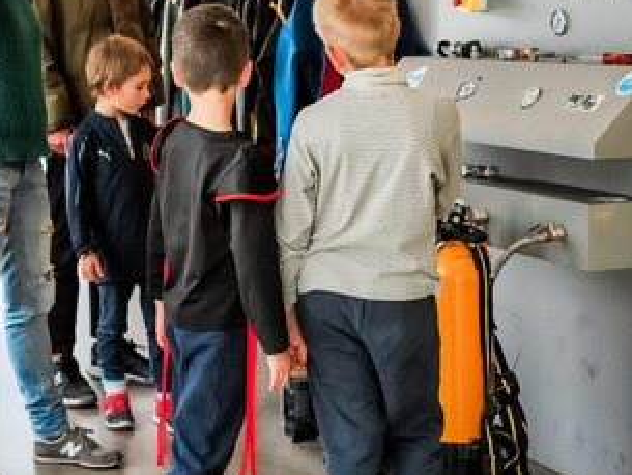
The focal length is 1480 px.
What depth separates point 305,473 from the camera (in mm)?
3940

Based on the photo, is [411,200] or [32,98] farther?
[32,98]

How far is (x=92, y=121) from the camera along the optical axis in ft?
13.6

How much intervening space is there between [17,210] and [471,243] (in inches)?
44.9

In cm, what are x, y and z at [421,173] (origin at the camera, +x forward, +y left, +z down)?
(278, -19, -12)

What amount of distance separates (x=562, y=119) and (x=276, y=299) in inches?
38.3

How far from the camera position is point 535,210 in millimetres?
3443

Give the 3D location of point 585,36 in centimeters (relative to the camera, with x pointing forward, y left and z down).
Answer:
(368, -65, -49)

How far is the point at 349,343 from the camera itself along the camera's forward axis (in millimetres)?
2832

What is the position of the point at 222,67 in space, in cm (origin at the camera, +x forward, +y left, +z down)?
(283, 18, -33)

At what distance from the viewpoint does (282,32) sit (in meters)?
4.90

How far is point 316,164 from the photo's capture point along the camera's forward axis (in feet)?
9.13

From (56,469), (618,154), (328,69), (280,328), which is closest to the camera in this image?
(280,328)

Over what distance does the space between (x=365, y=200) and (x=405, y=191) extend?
7 cm

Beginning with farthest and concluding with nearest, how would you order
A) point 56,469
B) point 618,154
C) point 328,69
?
point 328,69, point 56,469, point 618,154

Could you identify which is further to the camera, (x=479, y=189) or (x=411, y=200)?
(x=479, y=189)

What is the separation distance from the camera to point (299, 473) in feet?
12.9

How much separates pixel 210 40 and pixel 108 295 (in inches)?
70.3

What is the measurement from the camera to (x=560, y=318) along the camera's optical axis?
13.0ft

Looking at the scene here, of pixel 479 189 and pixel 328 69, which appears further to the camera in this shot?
pixel 328 69

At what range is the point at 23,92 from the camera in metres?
3.60

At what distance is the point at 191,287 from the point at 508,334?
157 cm

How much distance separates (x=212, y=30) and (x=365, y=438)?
829mm
